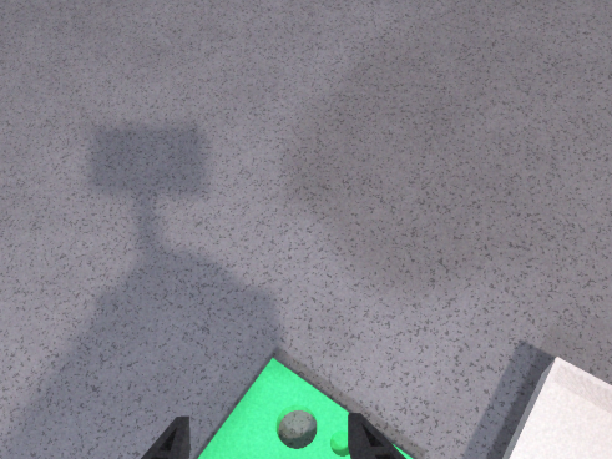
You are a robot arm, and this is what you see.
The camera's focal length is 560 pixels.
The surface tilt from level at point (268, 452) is 0°.
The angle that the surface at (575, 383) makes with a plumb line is 0°.
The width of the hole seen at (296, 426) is 2.3 centimetres.
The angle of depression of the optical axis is 59°.
